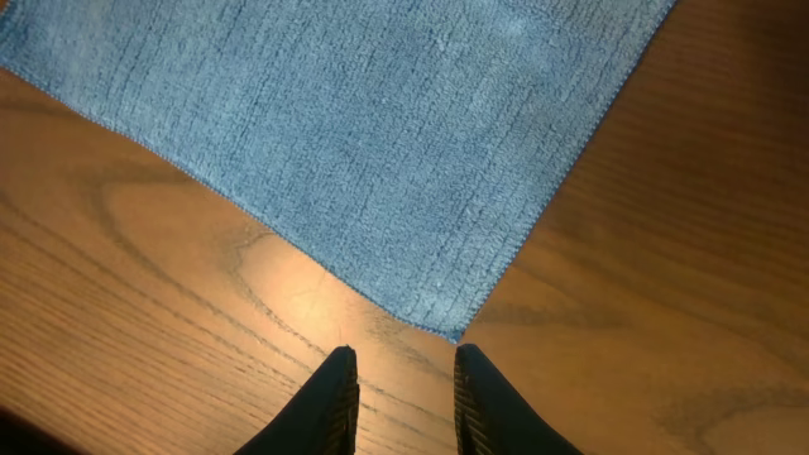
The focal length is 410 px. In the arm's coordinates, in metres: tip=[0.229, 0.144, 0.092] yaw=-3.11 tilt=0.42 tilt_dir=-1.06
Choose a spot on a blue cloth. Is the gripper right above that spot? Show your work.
Blue cloth: pixel (386, 119)
Going straight down, the gripper lands at: (445, 286)
Offset right in the picture ≈ -0.028 m
Offset up in the picture ≈ 0.080 m
Picture right, in the arm's axes = (cos(yaw), sin(yaw)) = (cos(-3.11), sin(-3.11)) = (-1.000, -0.032)
Picture up, in the arm's axes = (-sin(yaw), cos(yaw)) = (0.032, -1.000)
Move = offset right · picture right + offset up · picture up = -0.028 · (-1.000, -0.032) + 0.080 · (0.032, -1.000) = (0.031, -0.079) m
New position = tip + move = (0.229, 0.144) + (0.031, -0.079) = (0.260, 0.065) m
Distance to move = √(0.031² + (-0.079)²) = 0.085 m
Lined up (within 0.02 m)? 0.085 ≥ 0.02, so no
